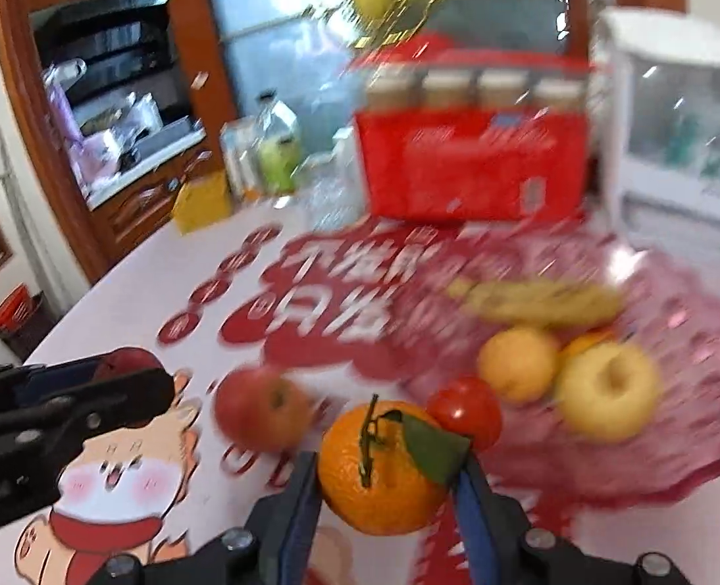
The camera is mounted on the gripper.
Of point (645,65) and the tabletop located at (659,532), which is a longer way from the camera?
1: the tabletop located at (659,532)
2: point (645,65)
Answer: 2: point (645,65)
what depth is the tangerine located at (382,471) at
1: 10 centimetres
2: 21 centimetres
Answer: 1: 10 centimetres
Camera-to-pink fruit bowl located at (682,432) range?
1: 38 centimetres
2: 19 centimetres
Answer: 2: 19 centimetres
Is it point (100,287) or point (507,356) that's farther from the camera?
1: point (100,287)
2: point (507,356)
Answer: 1: point (100,287)
how far away is point (509,270) from the camera in this shot
1: 66 centimetres
2: 35 centimetres
Answer: 2: 35 centimetres
Is it the case that point (138,144) is closer to the camera than point (632,272)?
1: No
2: Yes
Answer: 1: No
Where along the depth axis is point (450,165), counting from the camera?
1: 99 centimetres
2: 47 centimetres
Answer: 2: 47 centimetres
